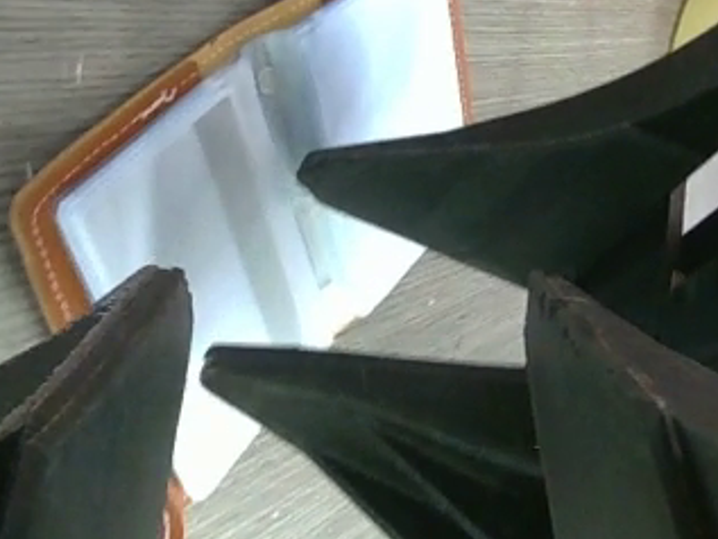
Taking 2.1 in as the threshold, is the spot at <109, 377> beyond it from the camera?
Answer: yep
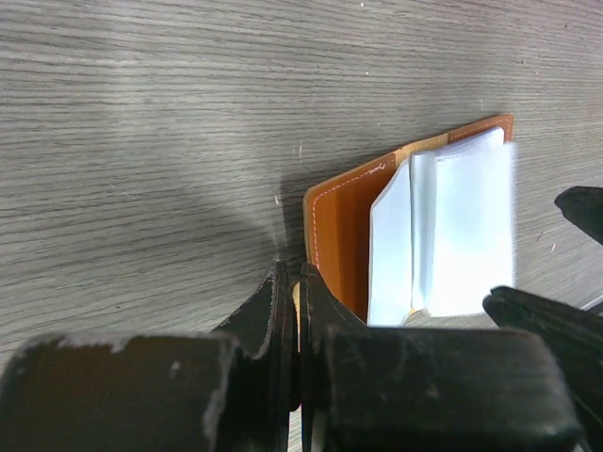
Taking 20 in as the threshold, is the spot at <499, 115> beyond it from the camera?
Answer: nope
